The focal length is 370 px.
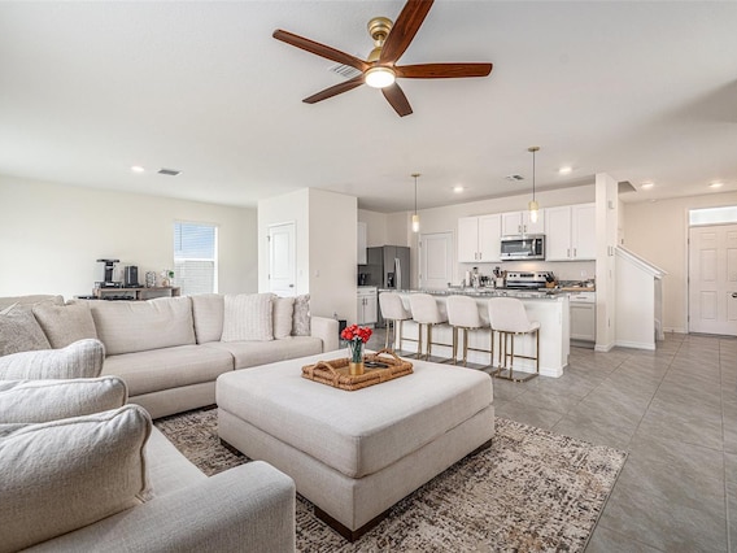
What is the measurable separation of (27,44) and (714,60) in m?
4.49

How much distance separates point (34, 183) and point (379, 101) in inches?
226

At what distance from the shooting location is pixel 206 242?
25.3 ft

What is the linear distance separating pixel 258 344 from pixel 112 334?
4.00 feet

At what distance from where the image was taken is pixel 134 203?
6602 mm

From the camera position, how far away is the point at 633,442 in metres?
2.60

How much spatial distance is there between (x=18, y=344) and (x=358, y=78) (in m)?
2.71

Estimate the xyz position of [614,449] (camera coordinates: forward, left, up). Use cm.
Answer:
(248, -161, -113)

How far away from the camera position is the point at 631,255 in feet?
19.4

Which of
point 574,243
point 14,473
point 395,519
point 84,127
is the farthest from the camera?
point 574,243

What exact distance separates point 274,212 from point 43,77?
14.3 feet

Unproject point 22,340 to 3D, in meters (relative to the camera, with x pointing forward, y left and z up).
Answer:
(2.37, 2.23, -0.41)

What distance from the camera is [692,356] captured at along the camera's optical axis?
5.18 metres

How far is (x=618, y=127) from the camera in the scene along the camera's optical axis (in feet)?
12.3

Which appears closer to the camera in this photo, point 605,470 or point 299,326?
point 605,470

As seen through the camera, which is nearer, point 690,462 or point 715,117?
point 690,462

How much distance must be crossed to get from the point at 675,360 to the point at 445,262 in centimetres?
422

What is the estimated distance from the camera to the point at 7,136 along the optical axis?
12.6 ft

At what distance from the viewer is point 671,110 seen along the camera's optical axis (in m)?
3.37

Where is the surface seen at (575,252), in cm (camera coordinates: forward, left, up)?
(607, -331, 38)

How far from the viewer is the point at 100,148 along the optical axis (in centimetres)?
422

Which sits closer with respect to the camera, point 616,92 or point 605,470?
point 605,470

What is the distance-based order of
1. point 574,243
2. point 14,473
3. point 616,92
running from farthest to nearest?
point 574,243
point 616,92
point 14,473
